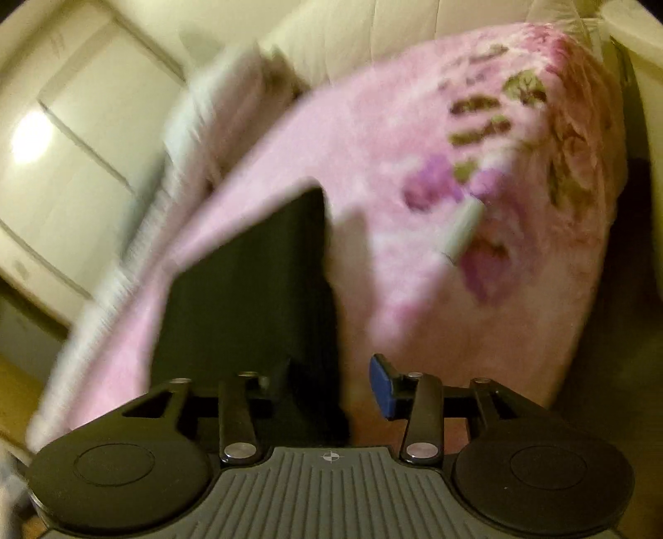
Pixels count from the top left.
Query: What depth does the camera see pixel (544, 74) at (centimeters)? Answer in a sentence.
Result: Measured from the camera, pixel (544, 74) is 19.8 cm away.
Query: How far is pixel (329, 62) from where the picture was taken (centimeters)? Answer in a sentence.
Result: The camera sees pixel (329, 62) at a depth of 68.5 cm.
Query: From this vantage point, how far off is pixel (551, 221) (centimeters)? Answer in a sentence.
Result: From the lens, pixel (551, 221) is about 22.5 cm away.
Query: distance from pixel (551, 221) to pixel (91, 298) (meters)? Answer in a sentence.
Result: Measured point to point, pixel (551, 221) and pixel (91, 298) are 2.493 m apart.
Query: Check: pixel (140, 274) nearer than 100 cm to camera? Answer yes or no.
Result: yes
